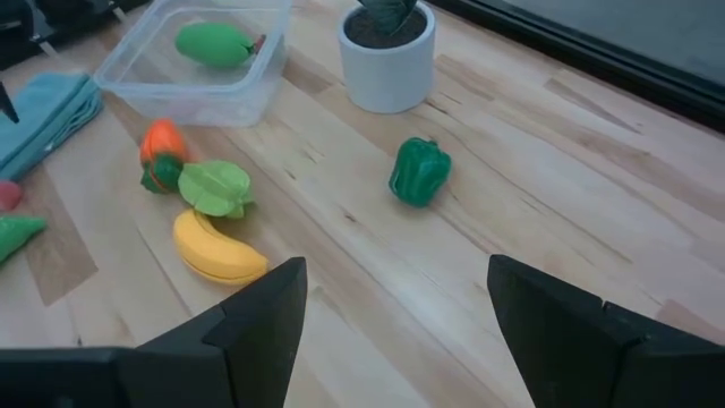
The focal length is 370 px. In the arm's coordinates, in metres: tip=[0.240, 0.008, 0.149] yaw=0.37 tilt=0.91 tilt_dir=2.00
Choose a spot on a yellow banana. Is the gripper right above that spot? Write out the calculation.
Yellow banana: pixel (216, 249)
Spot straight below the gripper: (399, 362)
Error right in the image ≈ -0.136 m
Error up in the image ≈ 0.078 m
Image right, in the arm's axes = (cos(yaw), sin(yaw)) = (cos(0.37), sin(0.37)) = (0.932, 0.362)
Image up, in the arm's axes = (-sin(yaw), cos(yaw)) = (-0.362, 0.932)
Move = error right × image right + error up × image up = -0.136 × (0.932, 0.362) + 0.078 × (-0.362, 0.932) = (-0.155, 0.023) m
New position = tip + move = (0.240, 0.008) + (-0.155, 0.023) = (0.085, 0.031) m
Length of the move = √((-0.155)² + 0.023²) = 0.157 m
Lined up (within 0.02 m)? 0.157 ≥ 0.02, so no
